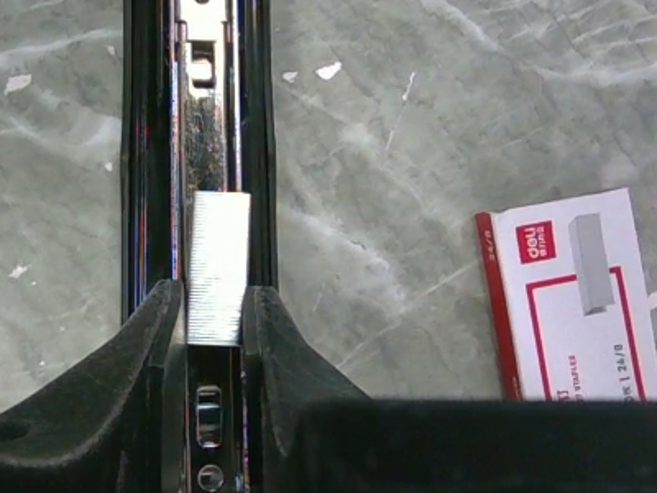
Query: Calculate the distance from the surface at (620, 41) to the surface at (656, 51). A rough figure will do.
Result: My estimate is 0.01 meters.
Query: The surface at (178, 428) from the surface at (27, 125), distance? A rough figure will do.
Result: Close to 0.10 meters.
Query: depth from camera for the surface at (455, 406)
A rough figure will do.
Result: 0.04 meters.
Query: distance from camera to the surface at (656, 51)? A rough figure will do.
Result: The camera is 0.21 meters from the surface at (656, 51).
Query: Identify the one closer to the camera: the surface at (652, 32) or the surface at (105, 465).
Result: The surface at (105, 465).
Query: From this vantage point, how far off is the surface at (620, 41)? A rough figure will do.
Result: Close to 0.21 meters.
